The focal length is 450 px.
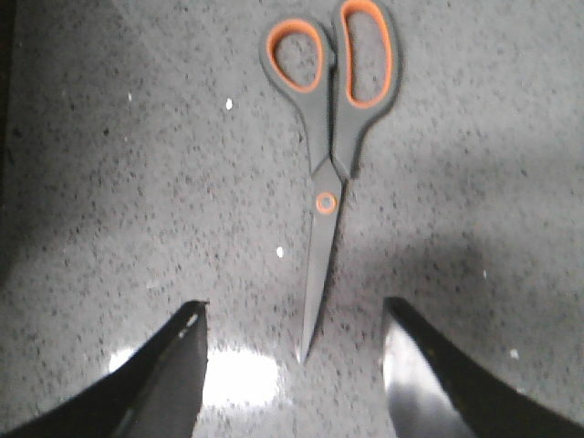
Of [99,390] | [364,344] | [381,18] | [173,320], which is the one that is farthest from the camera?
[381,18]

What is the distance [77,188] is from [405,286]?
0.193 meters

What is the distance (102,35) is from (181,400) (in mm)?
256

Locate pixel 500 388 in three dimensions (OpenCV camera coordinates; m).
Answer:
(0.034, 0.030, 0.075)

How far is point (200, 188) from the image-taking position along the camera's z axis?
0.255 metres

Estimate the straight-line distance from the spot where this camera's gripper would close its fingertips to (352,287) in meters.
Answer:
0.125

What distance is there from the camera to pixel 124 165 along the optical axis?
0.855ft

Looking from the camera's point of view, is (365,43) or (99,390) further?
(365,43)

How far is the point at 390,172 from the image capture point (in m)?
0.248

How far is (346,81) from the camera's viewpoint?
249 millimetres

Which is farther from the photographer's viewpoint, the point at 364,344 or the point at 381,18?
the point at 381,18

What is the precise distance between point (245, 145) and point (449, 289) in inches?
5.39

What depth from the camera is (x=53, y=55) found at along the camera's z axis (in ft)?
0.909

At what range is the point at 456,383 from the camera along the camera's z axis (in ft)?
0.247

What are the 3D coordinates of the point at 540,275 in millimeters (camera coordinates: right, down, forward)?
(126, 34, 232)

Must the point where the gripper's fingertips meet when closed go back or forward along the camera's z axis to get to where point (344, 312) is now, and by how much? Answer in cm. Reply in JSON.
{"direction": "forward", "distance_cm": 11.9}

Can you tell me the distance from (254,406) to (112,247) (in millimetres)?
116

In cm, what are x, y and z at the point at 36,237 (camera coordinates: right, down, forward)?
(-14.8, 1.6, 25.7)

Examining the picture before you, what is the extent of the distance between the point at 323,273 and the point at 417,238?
0.054 metres

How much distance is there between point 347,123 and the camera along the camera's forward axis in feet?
0.799

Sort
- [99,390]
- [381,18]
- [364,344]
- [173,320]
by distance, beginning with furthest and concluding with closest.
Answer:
[381,18] > [364,344] > [173,320] > [99,390]

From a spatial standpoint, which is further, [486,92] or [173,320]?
[486,92]

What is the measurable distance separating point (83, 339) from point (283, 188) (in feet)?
0.447

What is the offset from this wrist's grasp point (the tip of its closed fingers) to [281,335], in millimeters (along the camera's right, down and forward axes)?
(-8, 35, 119)

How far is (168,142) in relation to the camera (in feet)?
0.857

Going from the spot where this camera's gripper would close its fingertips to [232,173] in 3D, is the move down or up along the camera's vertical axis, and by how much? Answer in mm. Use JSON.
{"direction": "up", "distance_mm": 52}

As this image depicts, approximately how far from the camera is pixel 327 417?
0.228 meters
